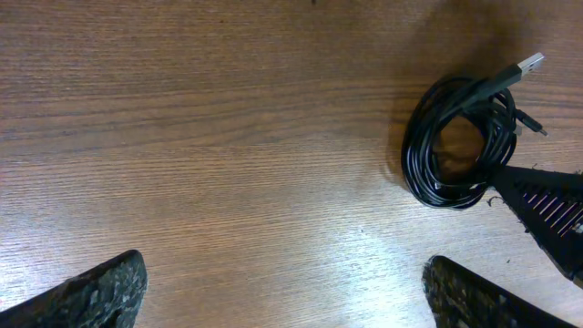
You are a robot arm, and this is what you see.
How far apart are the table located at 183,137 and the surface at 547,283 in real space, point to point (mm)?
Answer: about 431 mm
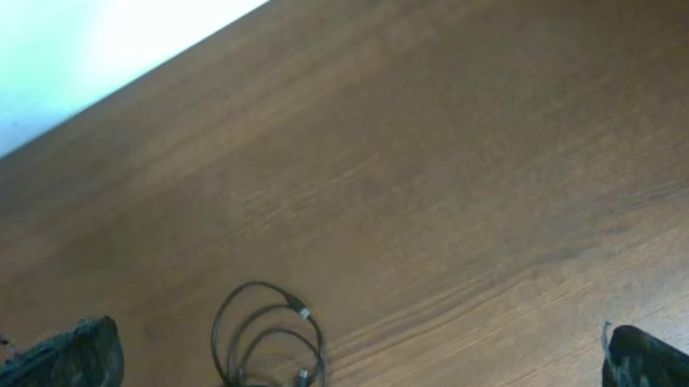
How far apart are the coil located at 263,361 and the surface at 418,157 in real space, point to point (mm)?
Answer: about 260 mm
